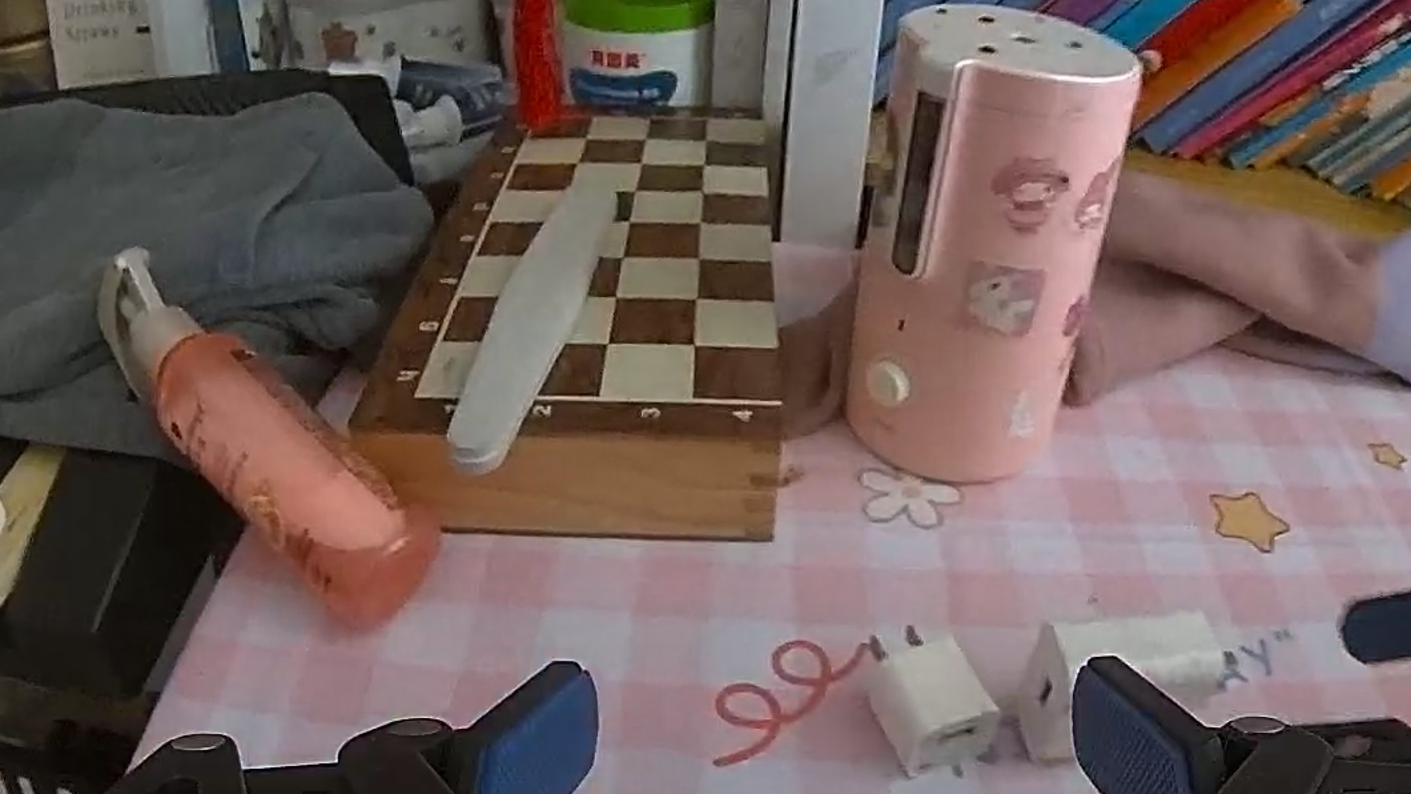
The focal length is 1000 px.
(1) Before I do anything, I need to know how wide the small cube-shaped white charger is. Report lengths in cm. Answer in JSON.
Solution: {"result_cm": 3.1}
